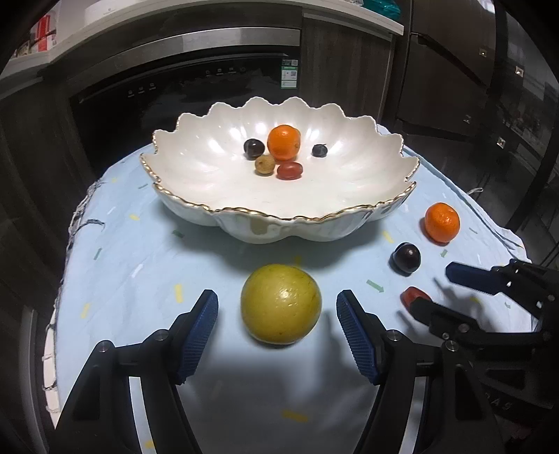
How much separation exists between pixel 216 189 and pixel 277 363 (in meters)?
0.177

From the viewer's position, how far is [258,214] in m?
0.106

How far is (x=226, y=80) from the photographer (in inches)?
15.55

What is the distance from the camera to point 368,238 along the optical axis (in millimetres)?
187

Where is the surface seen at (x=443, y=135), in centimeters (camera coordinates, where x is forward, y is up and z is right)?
(60.2, 41.0, 67.5)

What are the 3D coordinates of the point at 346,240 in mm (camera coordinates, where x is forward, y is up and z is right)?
(184, -4, 61)

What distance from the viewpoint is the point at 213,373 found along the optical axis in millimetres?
108

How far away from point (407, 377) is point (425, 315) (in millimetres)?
82

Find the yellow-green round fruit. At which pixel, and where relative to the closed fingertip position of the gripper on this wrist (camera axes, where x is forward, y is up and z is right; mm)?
[281, 304], offset (-29, 1, 2)

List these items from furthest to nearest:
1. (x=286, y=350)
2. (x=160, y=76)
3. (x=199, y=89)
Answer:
(x=199, y=89)
(x=160, y=76)
(x=286, y=350)

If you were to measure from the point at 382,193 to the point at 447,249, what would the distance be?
0.326 feet

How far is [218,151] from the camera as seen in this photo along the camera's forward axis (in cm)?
26.3

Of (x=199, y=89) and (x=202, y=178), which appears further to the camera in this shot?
(x=199, y=89)

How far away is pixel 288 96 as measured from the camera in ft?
1.560

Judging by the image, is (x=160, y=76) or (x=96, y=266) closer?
(x=96, y=266)

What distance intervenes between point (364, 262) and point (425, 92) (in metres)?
0.688

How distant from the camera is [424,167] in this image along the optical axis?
294 millimetres

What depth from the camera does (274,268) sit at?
11.6cm
